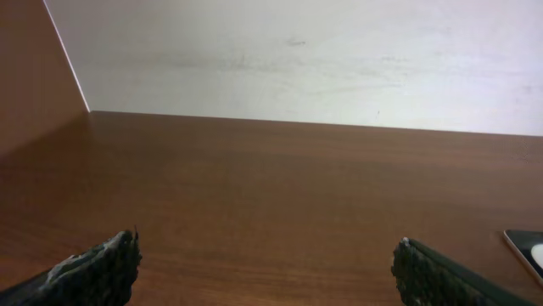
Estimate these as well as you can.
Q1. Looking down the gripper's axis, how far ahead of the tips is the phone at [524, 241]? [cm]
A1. 17.1 cm

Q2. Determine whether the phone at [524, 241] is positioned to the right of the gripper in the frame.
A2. yes

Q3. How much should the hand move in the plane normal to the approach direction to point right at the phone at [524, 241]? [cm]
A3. right: 29.5 cm, then down: 16.0 cm

